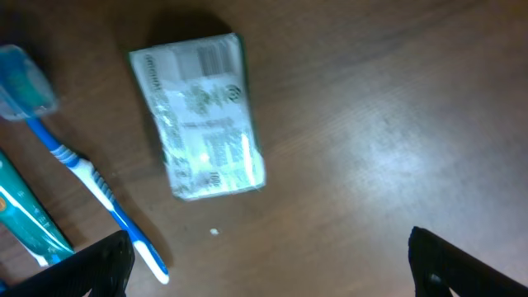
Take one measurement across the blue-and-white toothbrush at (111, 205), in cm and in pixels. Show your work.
Real size ~ 12.9 cm
Endpoints: (55, 139), (168, 272)
Size in pixels = sqrt((168 - 55)**2 + (272 - 139)**2) = 175 px
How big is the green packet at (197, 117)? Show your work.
Real size ~ 8.4 cm
Endpoints: (184, 41), (212, 196)
Size in pixels = sqrt((212 - 184)**2 + (196 - 41)**2) = 158 px
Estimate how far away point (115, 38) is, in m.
0.147
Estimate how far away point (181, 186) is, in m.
0.156
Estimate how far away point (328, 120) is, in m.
0.178
